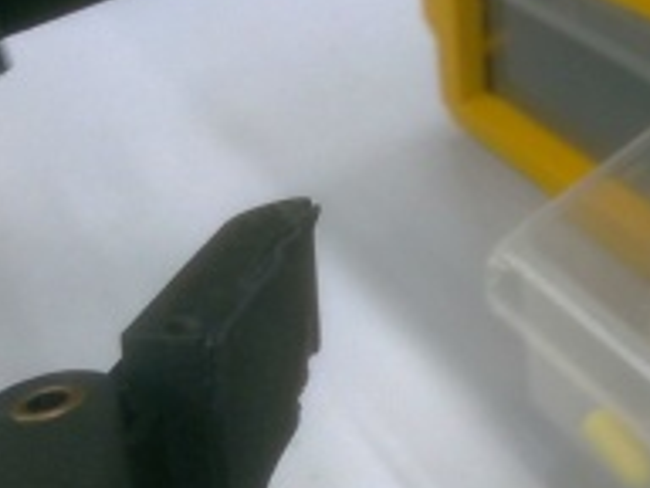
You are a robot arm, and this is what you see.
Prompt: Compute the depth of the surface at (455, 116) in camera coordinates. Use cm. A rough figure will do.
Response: 34 centimeters

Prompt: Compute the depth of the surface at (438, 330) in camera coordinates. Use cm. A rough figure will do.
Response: 28 centimeters

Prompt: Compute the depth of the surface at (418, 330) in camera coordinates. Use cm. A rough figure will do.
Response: 28 centimeters

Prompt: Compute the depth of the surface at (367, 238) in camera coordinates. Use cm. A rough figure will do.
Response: 32 centimeters

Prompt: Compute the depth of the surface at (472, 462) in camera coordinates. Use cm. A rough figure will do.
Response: 25 centimeters

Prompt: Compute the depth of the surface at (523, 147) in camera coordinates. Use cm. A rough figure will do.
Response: 31 centimeters

